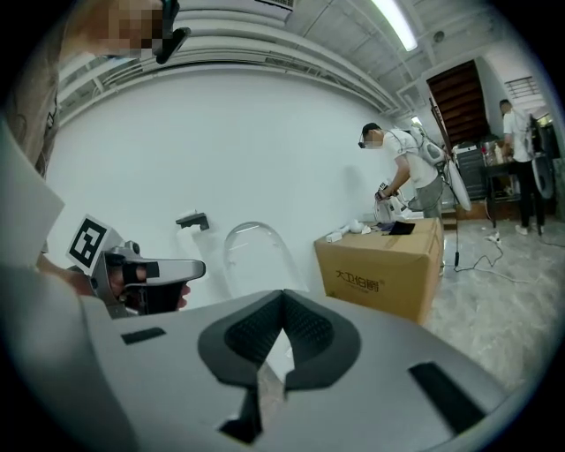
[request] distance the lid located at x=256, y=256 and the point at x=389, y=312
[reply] That's roughly 33.2in.
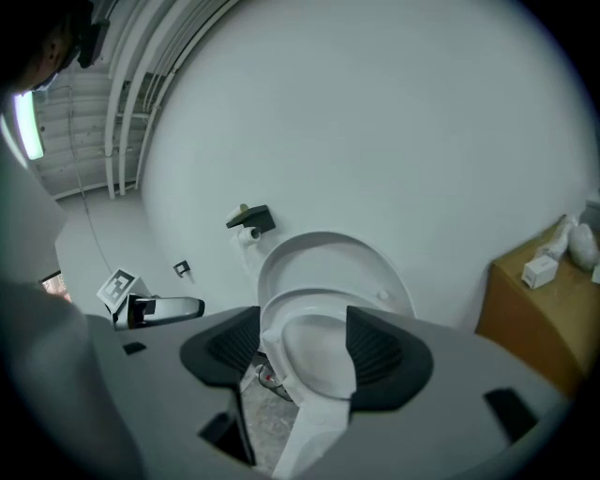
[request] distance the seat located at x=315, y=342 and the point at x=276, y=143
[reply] That's roughly 25.3in.
